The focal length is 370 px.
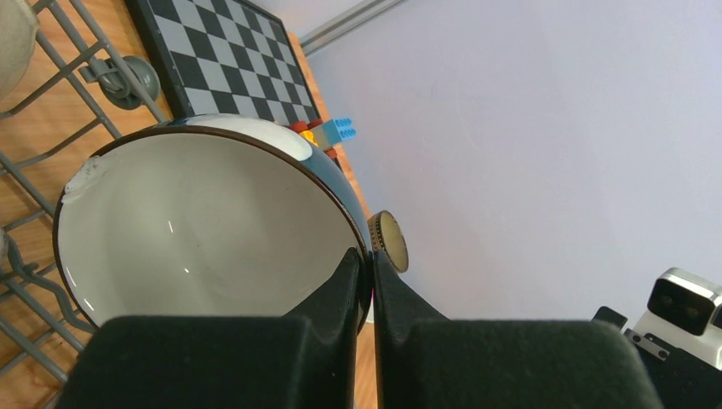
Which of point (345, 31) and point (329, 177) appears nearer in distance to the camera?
point (329, 177)

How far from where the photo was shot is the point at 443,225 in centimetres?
76.7

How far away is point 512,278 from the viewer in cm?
75.2

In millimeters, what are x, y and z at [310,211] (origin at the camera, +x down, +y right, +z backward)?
(1, -24, -157)

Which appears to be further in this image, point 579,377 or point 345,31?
point 345,31

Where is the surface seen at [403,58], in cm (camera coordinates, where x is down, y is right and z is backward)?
(-29.5, 7.2, -72.1)

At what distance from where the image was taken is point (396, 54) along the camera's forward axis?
0.724 m

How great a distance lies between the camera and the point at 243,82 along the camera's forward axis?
0.442m

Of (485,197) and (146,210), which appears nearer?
(146,210)

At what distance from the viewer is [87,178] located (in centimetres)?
13.0

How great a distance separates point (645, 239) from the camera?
0.671 meters

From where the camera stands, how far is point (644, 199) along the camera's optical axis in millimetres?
659

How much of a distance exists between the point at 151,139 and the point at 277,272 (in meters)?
0.078

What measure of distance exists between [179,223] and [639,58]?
0.760 metres

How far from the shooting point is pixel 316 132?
496mm

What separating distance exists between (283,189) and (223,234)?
3.9 centimetres

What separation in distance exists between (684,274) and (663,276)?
0.019 m

